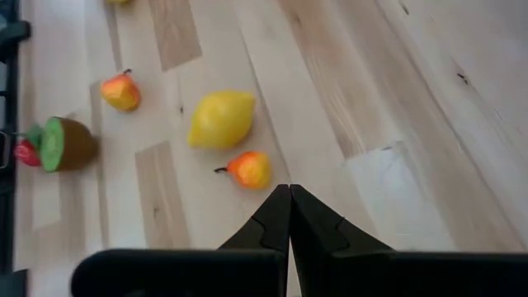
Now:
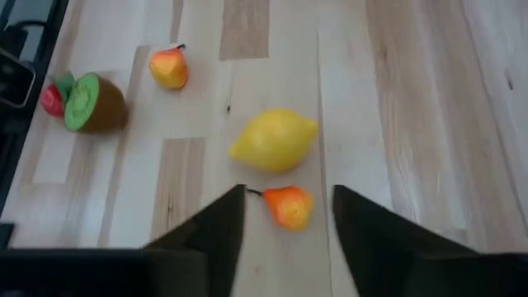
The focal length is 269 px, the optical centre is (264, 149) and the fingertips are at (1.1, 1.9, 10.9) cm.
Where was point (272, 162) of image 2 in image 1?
[223, 136]
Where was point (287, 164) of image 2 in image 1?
[238, 135]
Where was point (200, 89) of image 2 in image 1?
[154, 102]
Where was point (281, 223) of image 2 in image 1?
[246, 184]
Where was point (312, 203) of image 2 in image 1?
[266, 158]
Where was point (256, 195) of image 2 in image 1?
[224, 171]
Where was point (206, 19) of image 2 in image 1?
[142, 41]
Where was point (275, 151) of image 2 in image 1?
[221, 126]
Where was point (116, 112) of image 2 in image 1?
[86, 145]
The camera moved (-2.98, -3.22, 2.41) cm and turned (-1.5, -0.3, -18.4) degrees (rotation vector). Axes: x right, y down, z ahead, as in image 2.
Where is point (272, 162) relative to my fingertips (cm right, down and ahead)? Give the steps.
Same point in image 1: (223, 136)
Lens distortion: small
Corrected for the turn = (223, 136) rotated by (1.5, 0.3, 18.4) degrees = (232, 117)
Parallax in y = 117 - 162 = -45 px
Pixels from centre = 117 - 149 = -32 px
Depth = (focal length × move down - pixels from centre × move ahead) / parallax = (269 × (-3.22) - (-32) × 2.41) / (-45) = (-866.18 - (-77.12)) / (-45) = -789.06 / (-45) = 17.5 cm
Right of the camera = (x - centre x) × depth / focal length = (272 - 264) × 17.5 / 269 = 0.5 cm
Down from the camera = (y - centre y) × depth / focal length = (162 - 149) × 17.5 / 269 = 0.8 cm
Offset = (right, down, depth) - fingertips = (0.5, 0.8, 17.5) - (1.1, 1.9, 10.9) = (-0.6, -1.1, 6.6) cm
Between the fingers? no
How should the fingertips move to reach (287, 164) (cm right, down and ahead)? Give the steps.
Same point in image 1: (238, 135)
Lens distortion: small
Corrected for the turn = (238, 135) rotated by (1.5, 0.3, 18.4) degrees = (246, 121)
Parallax in y = 121 - 164 = -43 px
Pixels from centre = 121 - 149 = -28 px
Depth = (focal length × move down - pixels from centre × move ahead) / parallax = (269 × (-3.22) - (-28) × 2.41) / (-43) = (-866.18 - (-67.48)) / (-43) = -798.7 / (-43) = 18.6 cm
Right of the camera = (x - centre x) × depth / focal length = (287 - 264) × 18.6 / 269 = 1.6 cm
Down from the camera = (y - centre y) × depth / focal length = (164 - 149) × 18.6 / 269 = 1.0 cm
Offset = (right, down, depth) - fingertips = (1.6, 1.0, 18.6) - (1.1, 1.9, 10.9) = (0.5, -0.9, 7.7) cm
Between the fingers? no
